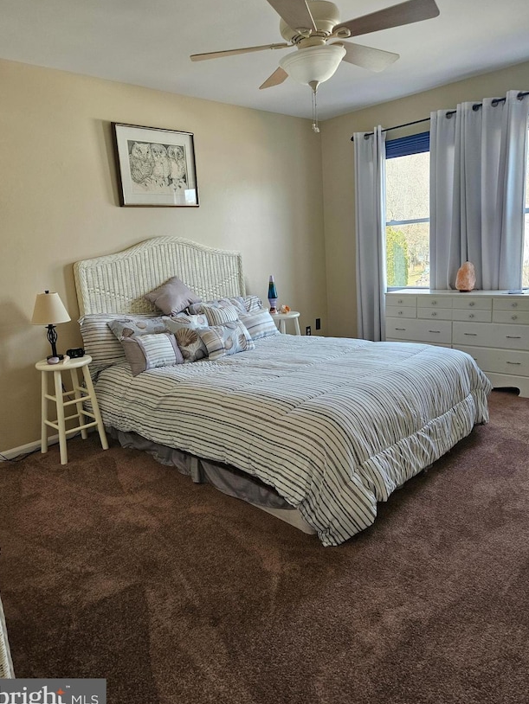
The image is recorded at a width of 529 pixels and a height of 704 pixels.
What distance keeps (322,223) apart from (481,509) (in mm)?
3936

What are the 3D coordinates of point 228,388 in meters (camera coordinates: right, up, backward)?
(-0.21, -0.21, -2.71)

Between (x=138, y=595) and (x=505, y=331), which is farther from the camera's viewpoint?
(x=505, y=331)

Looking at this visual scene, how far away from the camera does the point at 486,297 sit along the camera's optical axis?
4.01 metres

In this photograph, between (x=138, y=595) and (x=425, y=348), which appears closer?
(x=138, y=595)

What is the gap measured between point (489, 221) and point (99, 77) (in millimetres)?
3390

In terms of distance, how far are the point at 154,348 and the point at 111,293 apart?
30.0 inches

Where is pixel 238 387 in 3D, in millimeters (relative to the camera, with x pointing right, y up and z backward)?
(-146, -202, -2704)

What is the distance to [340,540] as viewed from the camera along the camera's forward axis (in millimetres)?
2123

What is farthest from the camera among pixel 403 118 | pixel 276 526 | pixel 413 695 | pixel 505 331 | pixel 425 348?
pixel 403 118

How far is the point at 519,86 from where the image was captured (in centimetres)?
394

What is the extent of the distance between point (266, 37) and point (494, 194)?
2.36 metres

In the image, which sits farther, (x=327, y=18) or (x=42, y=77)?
(x=42, y=77)

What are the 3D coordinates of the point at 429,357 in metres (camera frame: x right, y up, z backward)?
(1.06, -0.04, -3.08)

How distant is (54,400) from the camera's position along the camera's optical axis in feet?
11.1

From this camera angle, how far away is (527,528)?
7.20ft

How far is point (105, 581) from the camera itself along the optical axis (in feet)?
6.56

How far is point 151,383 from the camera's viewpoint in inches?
121

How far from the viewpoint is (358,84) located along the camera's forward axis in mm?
4105

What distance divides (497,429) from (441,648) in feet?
6.91

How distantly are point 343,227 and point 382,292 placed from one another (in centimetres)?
91

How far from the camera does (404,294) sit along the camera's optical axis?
4.55 metres

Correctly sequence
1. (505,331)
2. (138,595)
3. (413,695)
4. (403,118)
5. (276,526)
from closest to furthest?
(413,695) → (138,595) → (276,526) → (505,331) → (403,118)
